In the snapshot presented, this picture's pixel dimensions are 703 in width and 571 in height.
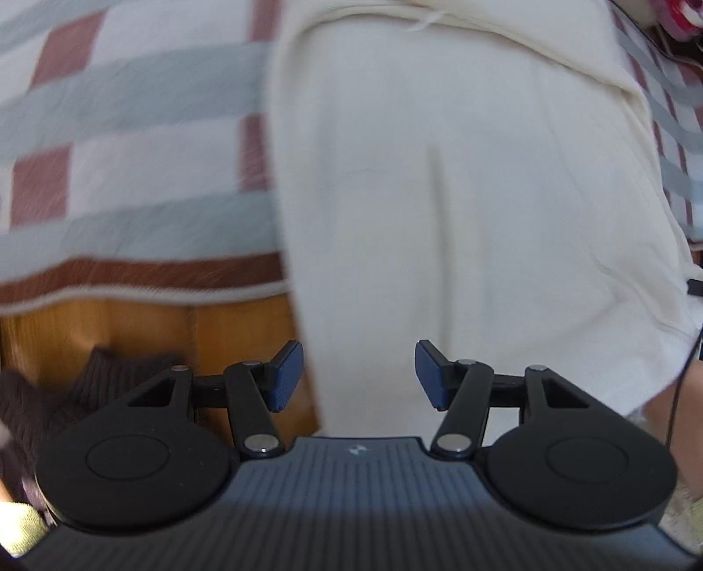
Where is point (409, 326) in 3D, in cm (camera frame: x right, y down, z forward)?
(3.6, 2.8, 21.7)

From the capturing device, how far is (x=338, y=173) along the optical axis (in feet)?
0.665

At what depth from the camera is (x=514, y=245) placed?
0.790 ft

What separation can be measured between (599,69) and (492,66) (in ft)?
0.712

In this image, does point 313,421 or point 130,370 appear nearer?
point 130,370

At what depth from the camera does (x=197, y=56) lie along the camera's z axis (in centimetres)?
16.9

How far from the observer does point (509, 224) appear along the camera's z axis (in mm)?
239

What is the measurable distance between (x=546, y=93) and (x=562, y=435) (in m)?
0.341

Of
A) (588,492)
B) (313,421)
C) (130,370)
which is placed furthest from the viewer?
(313,421)

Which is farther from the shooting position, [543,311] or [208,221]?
[543,311]

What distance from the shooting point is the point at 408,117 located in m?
0.215

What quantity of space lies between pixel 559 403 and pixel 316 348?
0.492ft

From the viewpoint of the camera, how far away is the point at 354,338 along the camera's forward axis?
0.684ft

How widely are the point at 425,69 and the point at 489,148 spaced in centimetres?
8.2

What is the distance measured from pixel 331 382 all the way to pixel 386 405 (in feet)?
0.141

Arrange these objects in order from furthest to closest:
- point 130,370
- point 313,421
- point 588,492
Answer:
point 313,421 > point 130,370 > point 588,492

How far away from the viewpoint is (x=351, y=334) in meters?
0.208

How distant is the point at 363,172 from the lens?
8.15 inches

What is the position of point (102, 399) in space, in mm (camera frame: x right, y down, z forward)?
(-156, 71, 147)

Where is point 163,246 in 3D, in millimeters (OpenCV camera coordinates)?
(-121, -23, 180)

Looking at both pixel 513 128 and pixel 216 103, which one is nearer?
pixel 216 103

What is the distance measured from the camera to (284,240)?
19.5 centimetres

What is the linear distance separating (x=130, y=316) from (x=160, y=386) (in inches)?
4.79
